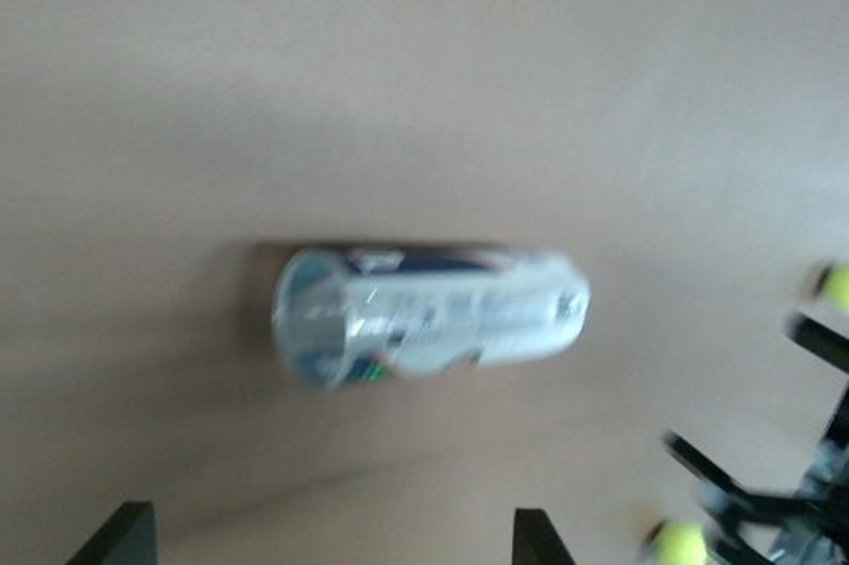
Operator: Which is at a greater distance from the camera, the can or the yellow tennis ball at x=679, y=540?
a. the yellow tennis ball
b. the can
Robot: a.
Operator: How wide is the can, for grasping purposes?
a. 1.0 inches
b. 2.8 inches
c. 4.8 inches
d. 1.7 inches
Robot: b.
